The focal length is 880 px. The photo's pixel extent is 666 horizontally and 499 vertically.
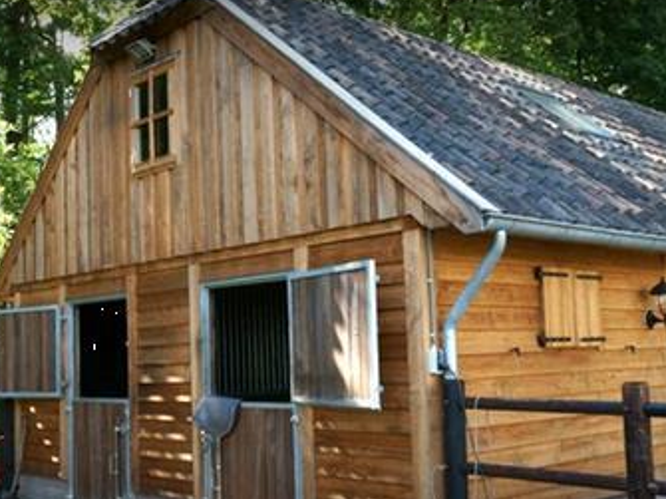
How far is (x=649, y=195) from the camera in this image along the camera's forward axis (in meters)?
8.40

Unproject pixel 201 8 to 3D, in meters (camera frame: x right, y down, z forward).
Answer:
(-1.26, -2.31, 8.49)

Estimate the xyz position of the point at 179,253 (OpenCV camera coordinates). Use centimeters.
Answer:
(-149, 4, 853)

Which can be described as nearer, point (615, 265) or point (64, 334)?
point (615, 265)

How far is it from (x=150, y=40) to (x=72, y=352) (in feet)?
12.0

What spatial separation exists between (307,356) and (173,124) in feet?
10.3

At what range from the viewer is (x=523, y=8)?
22.9 m

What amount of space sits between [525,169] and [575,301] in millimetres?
1227

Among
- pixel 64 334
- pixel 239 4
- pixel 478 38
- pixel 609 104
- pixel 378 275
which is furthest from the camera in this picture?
pixel 478 38

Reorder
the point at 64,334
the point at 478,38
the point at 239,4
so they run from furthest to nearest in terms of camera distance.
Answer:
1. the point at 478,38
2. the point at 64,334
3. the point at 239,4

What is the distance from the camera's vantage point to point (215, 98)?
830cm

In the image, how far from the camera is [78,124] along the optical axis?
401 inches

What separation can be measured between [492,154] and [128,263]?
13.4 feet

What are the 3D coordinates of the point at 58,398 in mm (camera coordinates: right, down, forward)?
(-3233, 1756, 10191)

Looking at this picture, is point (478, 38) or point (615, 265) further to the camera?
point (478, 38)

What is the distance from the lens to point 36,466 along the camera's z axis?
10.6 meters

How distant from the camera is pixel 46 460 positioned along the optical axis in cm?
1044

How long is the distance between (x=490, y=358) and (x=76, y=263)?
527 centimetres

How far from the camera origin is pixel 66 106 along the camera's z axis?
22.6 meters

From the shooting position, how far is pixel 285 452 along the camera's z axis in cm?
739

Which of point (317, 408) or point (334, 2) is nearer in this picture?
point (317, 408)

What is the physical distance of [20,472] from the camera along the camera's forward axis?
426 inches

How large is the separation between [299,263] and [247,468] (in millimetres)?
1917
